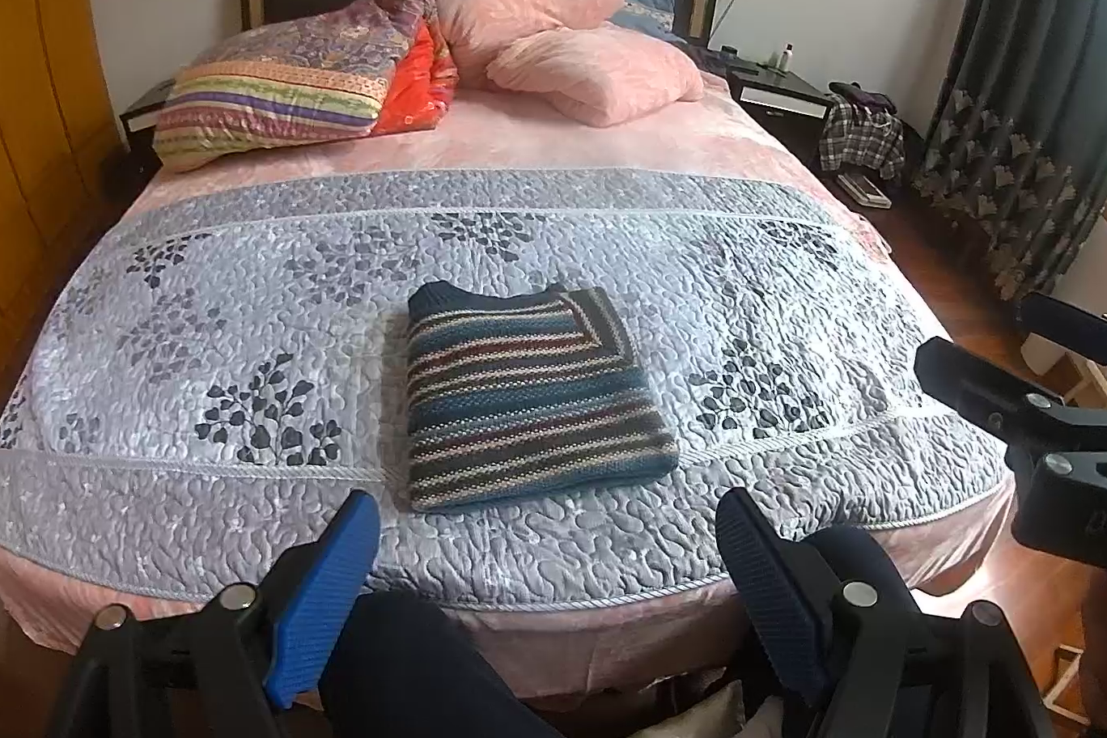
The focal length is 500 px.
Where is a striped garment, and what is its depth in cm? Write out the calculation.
Position in the image: (527, 394)
Opposite edges: (408, 397), (648, 391)
Size in the image = √((648 − 408)² + (397 − 391)²) = 240 px
True size ≈ 24.6 cm
Distance = focal length × true size ÷ size in the image = 500 × 24.6 ÷ 240 = 51.2 cm
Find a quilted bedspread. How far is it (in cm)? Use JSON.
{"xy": [212, 383], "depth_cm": 52.4}
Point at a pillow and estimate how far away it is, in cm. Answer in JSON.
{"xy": [603, 76], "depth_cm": 99.6}
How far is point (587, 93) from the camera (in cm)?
102.4
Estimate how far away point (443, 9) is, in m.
1.001
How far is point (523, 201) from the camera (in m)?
0.843
